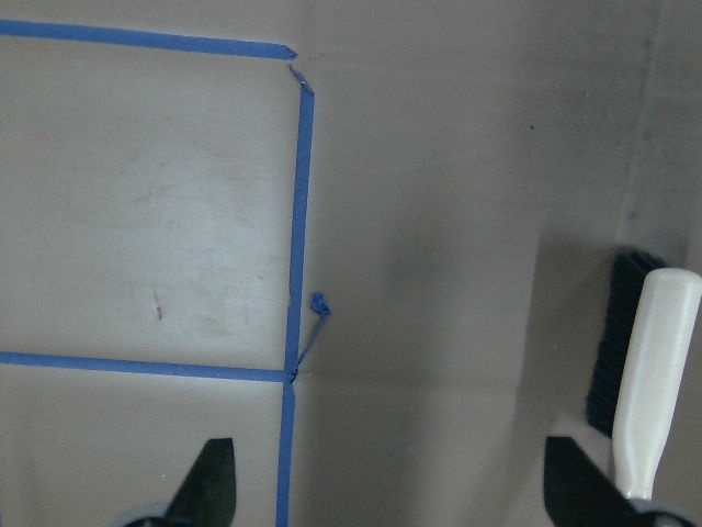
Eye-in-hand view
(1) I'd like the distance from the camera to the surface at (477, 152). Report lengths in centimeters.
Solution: 37.9 cm.
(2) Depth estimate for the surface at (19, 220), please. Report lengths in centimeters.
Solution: 38.7 cm.
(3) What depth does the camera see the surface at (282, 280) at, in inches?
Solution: 15.6 in.
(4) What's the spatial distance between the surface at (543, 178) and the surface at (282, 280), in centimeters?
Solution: 21.4 cm.
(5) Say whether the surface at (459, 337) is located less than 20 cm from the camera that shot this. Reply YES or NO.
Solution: NO.
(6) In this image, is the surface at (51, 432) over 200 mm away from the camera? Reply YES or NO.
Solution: YES.
